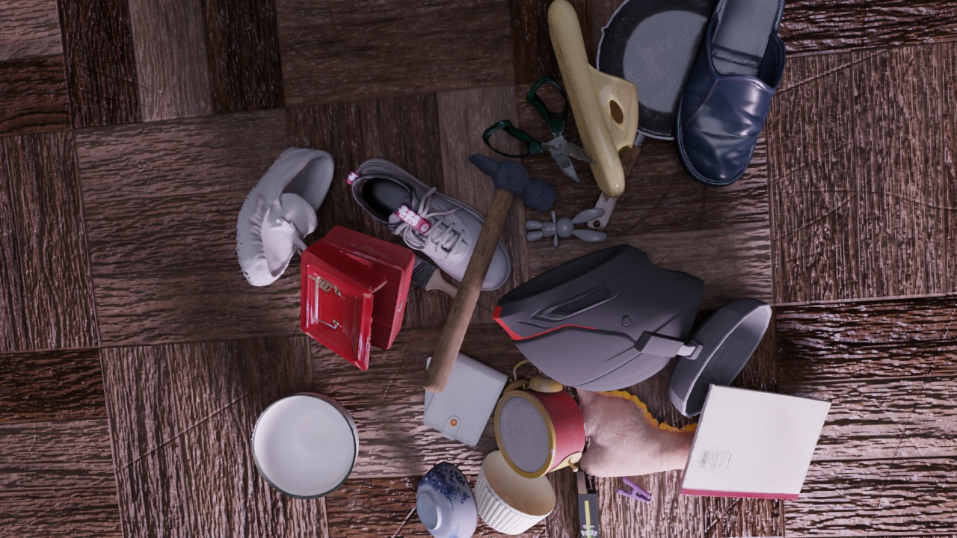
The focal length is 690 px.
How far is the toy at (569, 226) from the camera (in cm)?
94.4
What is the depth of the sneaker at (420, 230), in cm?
92.3
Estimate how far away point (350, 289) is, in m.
0.878
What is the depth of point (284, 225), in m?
0.863
